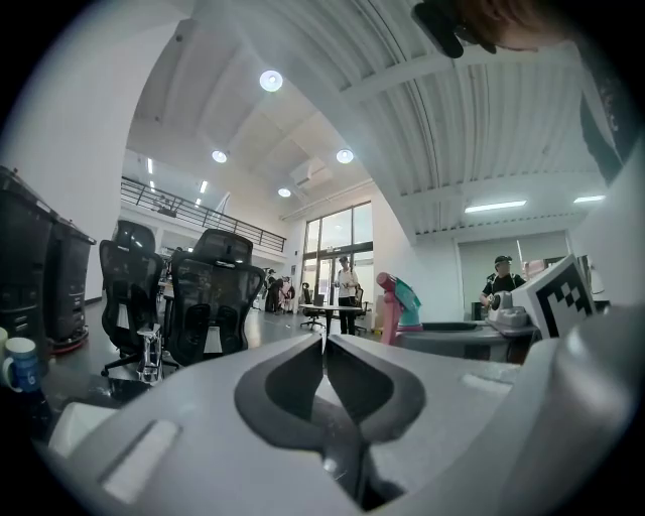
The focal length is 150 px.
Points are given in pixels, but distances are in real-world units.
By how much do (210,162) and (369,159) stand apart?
5866 millimetres

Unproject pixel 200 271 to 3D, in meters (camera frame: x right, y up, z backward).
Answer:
(-0.615, -0.066, -0.632)

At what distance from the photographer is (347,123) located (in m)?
1.121

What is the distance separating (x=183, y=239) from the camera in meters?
4.080

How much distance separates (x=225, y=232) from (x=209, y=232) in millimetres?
86

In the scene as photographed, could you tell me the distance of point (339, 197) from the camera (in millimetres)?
5412

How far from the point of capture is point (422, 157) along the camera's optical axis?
1555mm

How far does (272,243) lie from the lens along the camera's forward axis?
656.2cm

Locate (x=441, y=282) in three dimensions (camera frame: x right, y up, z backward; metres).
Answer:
(2.933, -0.608, -3.213)

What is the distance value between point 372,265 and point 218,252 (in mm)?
4418

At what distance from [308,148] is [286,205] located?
3.106 metres

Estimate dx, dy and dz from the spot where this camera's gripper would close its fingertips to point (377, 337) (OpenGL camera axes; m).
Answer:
(1.257, -1.819, -3.155)

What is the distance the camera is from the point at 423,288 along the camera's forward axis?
3451 mm

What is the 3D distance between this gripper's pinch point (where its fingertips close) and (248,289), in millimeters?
869

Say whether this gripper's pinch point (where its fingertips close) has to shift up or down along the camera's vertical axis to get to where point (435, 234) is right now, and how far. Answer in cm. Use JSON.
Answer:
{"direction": "up", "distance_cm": 68.8}

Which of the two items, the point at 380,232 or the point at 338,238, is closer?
the point at 380,232

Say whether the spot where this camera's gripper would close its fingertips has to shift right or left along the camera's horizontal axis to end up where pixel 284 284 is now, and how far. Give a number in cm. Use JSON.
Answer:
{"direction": "left", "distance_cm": 148.8}

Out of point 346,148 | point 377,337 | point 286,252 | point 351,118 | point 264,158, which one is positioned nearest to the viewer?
point 351,118

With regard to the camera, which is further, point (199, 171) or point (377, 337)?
point (199, 171)

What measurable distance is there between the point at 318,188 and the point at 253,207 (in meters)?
2.859

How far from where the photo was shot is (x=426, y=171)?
69.44 inches

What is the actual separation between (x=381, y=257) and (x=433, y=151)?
3181 millimetres

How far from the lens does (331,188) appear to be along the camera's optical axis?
548.4 cm

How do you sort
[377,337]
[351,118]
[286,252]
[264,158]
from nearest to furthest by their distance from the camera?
[351,118] < [377,337] < [264,158] < [286,252]

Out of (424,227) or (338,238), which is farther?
(338,238)

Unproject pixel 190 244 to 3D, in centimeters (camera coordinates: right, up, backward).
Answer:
(-475.4, 50.0, -441.2)

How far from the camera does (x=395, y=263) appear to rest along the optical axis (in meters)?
4.032
